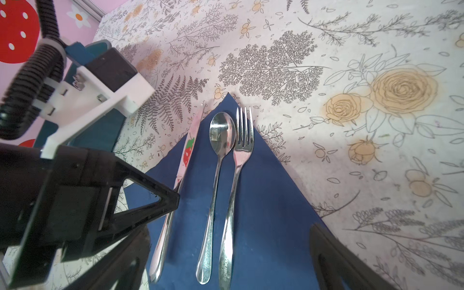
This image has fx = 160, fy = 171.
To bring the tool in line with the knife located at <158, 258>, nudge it left.
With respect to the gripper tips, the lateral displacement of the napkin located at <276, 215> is 4.3 centimeters to the right.
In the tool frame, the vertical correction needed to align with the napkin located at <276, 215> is 3.3 centimeters down.
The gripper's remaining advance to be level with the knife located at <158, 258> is 4.4 centimeters.
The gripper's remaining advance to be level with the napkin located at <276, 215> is 3.9 centimeters.
